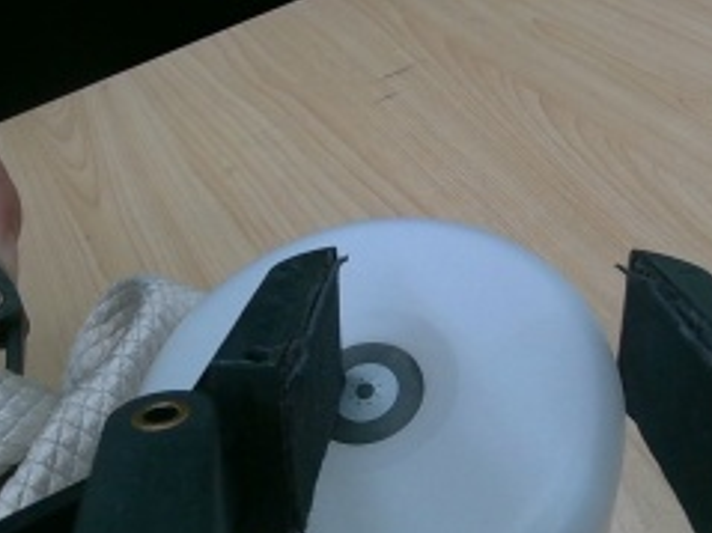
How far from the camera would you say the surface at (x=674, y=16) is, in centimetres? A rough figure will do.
Its depth is about 38 centimetres.
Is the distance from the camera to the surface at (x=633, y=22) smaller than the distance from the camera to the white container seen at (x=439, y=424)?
nope
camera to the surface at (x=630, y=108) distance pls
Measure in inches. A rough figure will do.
I'd estimate 13 inches.
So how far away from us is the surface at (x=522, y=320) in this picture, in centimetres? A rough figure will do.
Approximately 9 centimetres.
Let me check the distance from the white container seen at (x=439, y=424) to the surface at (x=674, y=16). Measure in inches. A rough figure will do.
Close to 15 inches.
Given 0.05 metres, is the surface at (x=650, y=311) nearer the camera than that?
nope
